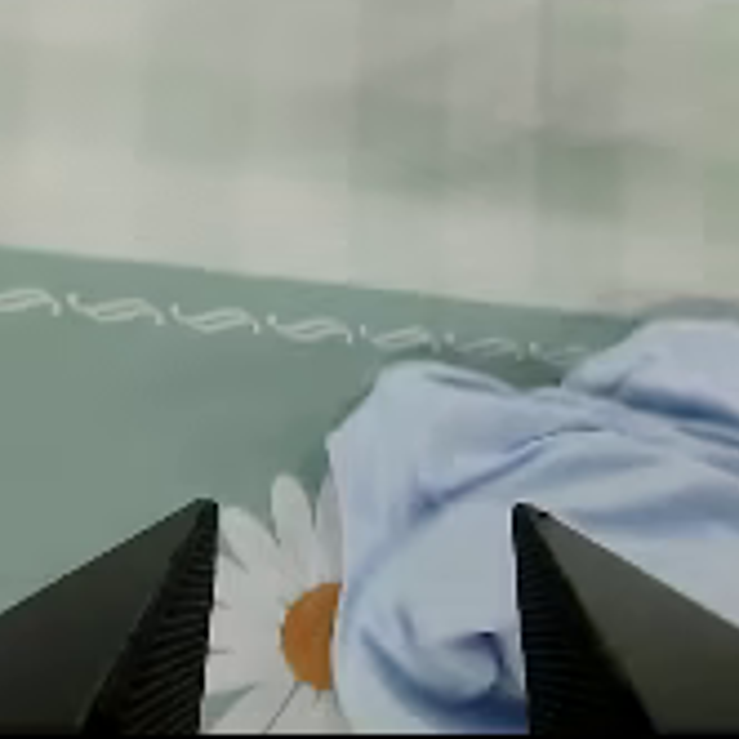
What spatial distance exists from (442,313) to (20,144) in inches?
6.37

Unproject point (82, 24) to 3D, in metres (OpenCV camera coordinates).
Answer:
(-0.102, -0.122, 0.381)

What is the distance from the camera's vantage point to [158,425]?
0.368 metres

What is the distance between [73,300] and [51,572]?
0.300 feet

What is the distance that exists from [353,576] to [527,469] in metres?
0.079

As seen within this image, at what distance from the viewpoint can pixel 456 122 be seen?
1.374ft

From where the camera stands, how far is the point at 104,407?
0.364 m

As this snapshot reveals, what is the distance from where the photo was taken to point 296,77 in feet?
1.318

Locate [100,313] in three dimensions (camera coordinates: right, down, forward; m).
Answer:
(-0.092, -0.019, 0.368)

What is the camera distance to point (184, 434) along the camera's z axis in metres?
0.371

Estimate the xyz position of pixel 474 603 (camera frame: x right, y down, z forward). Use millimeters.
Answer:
(38, 86, 392)

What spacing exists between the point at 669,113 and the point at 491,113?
0.269 feet

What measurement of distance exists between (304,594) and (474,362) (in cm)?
10.7

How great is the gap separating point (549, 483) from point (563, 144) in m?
0.137

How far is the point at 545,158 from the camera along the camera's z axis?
0.428 metres

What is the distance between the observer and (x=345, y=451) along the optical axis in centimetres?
38.6

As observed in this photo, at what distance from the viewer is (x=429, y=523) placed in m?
0.391

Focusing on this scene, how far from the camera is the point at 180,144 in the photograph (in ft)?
1.263
